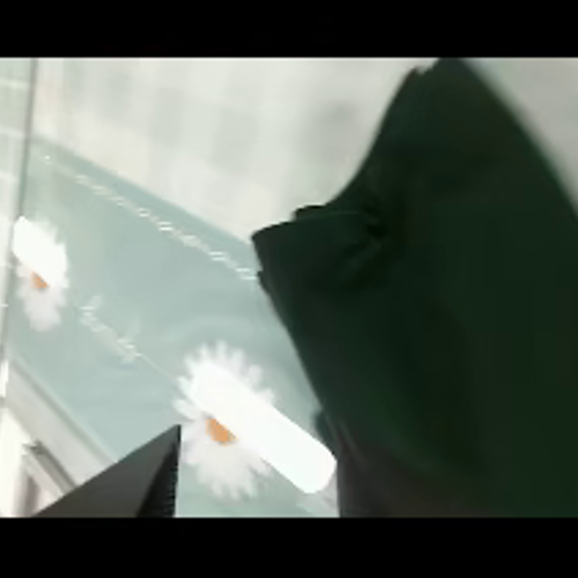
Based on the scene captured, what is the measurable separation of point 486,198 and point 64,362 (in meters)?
0.493

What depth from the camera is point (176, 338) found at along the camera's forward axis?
1.723 feet

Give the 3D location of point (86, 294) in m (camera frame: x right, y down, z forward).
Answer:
(-0.204, 0.005, 0.622)

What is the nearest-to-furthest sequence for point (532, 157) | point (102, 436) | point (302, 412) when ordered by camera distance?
point (532, 157) → point (302, 412) → point (102, 436)

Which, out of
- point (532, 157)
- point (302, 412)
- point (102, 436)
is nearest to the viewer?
point (532, 157)

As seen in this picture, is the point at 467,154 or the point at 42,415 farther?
the point at 42,415

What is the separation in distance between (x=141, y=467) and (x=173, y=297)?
0.378 meters

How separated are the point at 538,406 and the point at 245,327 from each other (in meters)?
0.216

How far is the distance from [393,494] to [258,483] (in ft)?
1.129

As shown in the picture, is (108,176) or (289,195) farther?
(108,176)

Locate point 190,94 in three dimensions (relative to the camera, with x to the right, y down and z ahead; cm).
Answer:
(-7.7, -15.0, 49.1)

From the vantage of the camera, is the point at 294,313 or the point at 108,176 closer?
the point at 294,313

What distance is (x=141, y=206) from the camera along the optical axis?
0.547m

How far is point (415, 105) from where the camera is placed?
1.179ft

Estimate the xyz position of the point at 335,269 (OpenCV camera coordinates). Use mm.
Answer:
(28, -12, 384)

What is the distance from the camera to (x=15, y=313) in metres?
0.741

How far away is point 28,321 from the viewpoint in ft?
2.346

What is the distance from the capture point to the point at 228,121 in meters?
0.463

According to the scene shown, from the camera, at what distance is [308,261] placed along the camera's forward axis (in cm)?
38.5

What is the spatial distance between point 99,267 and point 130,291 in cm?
5.6

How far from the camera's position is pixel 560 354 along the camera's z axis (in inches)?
12.46

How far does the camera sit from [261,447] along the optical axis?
0.463 metres

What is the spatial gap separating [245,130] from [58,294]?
1.058 ft
